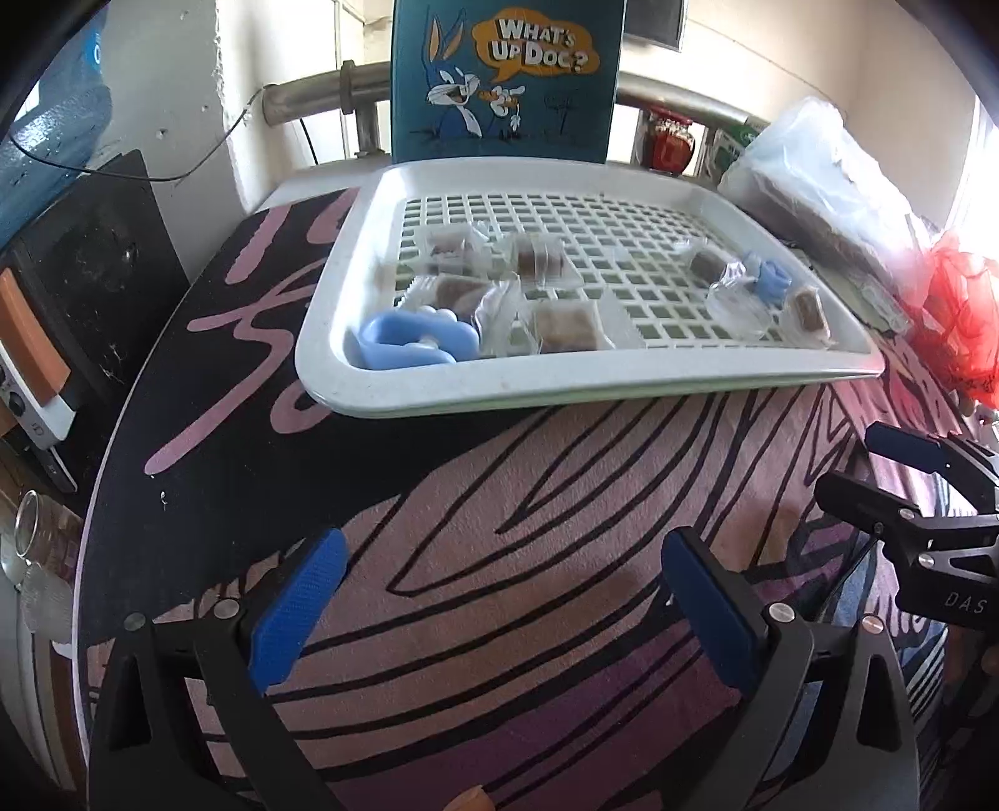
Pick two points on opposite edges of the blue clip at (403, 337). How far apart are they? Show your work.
True span ≈ 4.1 cm
Edge pixels: (357, 342), (475, 331)
Apparent span = √((475 − 357)² + (342 − 331)²) = 119 px
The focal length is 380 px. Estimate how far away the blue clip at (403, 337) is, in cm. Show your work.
Distance from the camera = focal length × true span ÷ apparent span = 380 × 4.1 ÷ 119 = 13.1 cm
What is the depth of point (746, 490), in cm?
13.1
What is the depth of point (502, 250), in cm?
17.3
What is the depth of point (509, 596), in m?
0.106
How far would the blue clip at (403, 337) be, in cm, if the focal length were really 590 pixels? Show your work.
Distance from the camera = focal length × true span ÷ apparent span = 590 × 4.1 ÷ 119 = 20.3 cm
